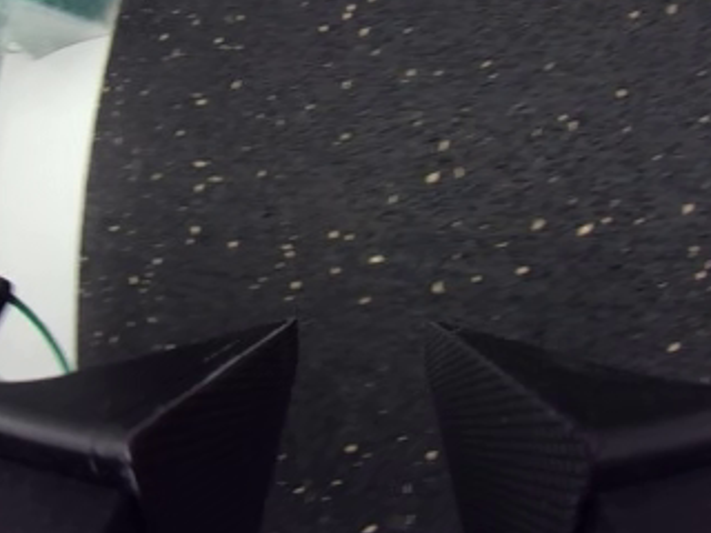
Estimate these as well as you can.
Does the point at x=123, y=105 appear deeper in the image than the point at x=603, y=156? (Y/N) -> Y
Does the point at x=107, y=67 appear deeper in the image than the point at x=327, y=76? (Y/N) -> Y
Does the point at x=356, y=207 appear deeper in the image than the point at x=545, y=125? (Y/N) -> Y
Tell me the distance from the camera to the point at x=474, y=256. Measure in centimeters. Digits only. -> 27.6
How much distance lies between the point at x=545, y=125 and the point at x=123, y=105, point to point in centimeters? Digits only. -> 36.4
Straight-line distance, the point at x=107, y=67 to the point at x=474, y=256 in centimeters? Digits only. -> 39.6
